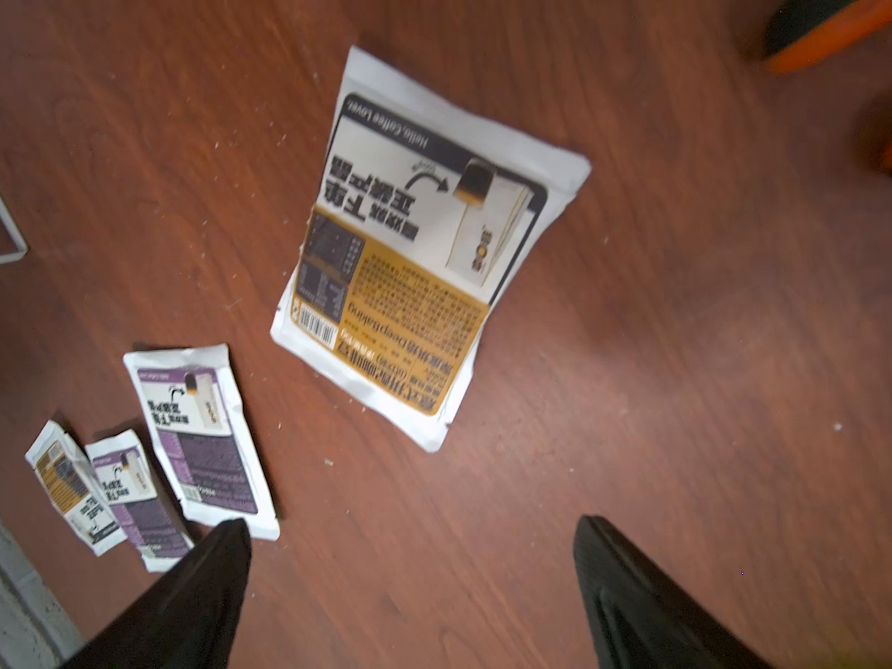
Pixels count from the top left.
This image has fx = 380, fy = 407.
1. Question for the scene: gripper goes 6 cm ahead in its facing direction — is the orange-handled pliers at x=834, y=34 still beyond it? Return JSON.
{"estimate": false}
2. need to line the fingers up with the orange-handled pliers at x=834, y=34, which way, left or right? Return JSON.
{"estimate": "right"}
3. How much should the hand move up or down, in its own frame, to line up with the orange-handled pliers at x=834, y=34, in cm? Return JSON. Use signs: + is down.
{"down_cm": -10.4}
